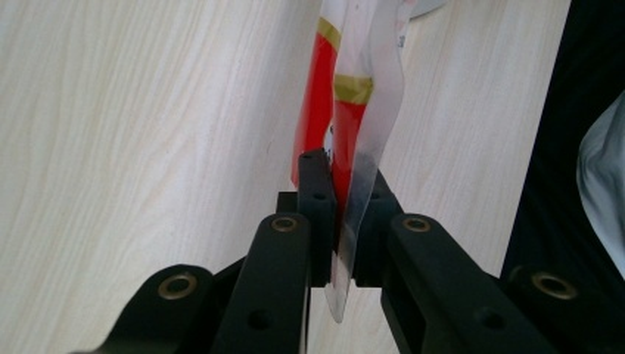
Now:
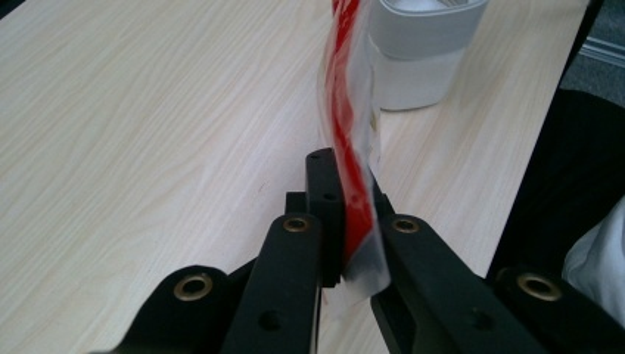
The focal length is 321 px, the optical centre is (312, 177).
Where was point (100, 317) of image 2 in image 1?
hidden
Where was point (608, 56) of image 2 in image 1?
out of view
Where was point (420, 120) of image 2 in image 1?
[430, 27]
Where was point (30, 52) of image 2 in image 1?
out of view
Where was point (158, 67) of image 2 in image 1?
[88, 16]
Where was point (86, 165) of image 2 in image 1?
[55, 166]
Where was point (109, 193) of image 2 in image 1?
[98, 192]
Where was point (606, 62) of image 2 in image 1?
out of view
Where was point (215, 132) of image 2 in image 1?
[194, 91]
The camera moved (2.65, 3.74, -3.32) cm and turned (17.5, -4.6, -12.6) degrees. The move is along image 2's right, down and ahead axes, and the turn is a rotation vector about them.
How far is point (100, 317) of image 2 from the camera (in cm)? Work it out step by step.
Same point in image 1: hidden, so can't triangulate
Depth by eye ≈ 23.3 cm
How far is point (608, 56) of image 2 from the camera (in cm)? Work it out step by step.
Same point in image 1: out of view, so can't triangulate
Depth by eye ≈ 103.9 cm
